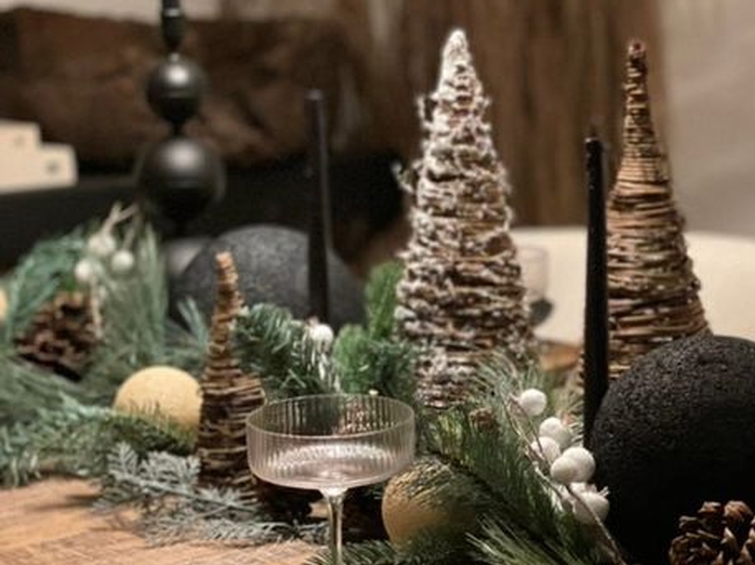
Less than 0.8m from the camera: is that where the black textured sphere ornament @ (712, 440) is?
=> No
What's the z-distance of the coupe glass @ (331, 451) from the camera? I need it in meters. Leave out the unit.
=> 1.94
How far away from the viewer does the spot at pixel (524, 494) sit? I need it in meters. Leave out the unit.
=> 2.00
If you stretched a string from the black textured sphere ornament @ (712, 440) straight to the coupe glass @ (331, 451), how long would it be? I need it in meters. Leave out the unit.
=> 0.23
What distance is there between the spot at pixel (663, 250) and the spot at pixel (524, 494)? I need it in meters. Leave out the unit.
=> 0.26
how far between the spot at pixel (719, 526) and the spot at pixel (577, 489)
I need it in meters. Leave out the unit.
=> 0.10
